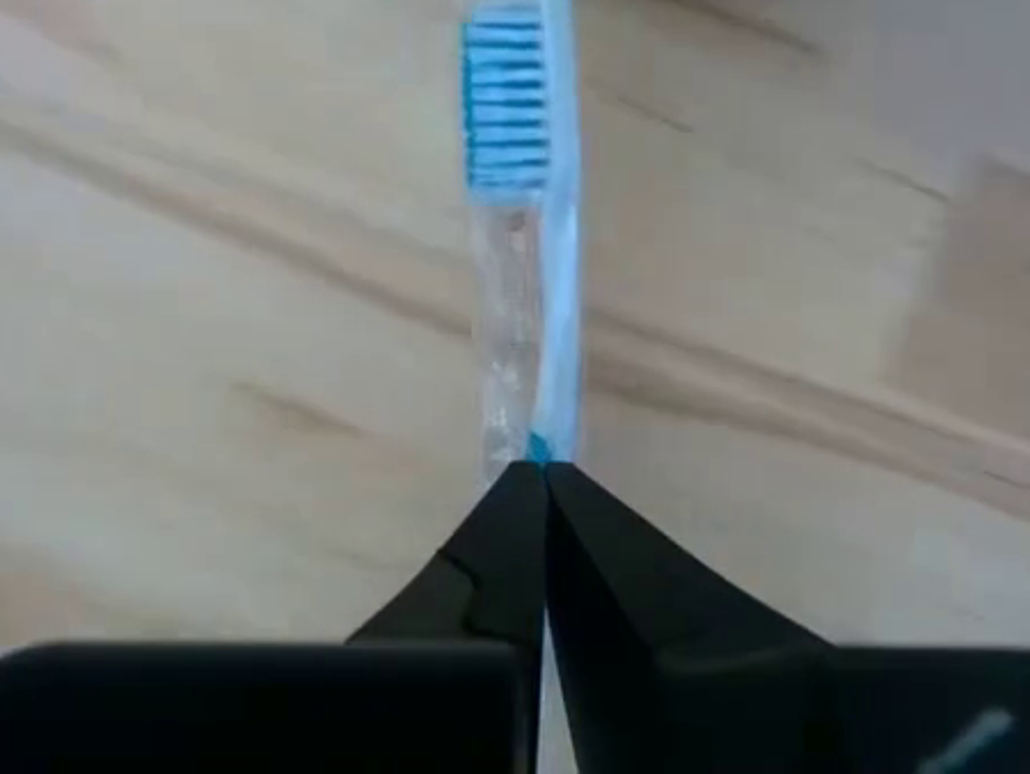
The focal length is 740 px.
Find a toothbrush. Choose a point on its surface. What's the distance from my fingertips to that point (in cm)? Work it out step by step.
Where the fingertips would meet: pixel (543, 490), depth ~ 10.9 cm
Toothbrush: pixel (520, 72), depth ~ 12.7 cm
Forward = object depth - fingertip depth = 12.7 - 10.9 = 1.8 cm
Right of the fingertips ~ -0.2 cm
Down from the fingertips ~ -6.8 cm
Straight-line distance = sqrt(forward**2 + right**2 + down**2) = sqrt(1.8**2 + (-0.2)**2 + (-6.8)**2) = 7.0 cm
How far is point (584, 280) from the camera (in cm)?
13.6
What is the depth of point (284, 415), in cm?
14.2
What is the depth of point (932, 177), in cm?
13.0
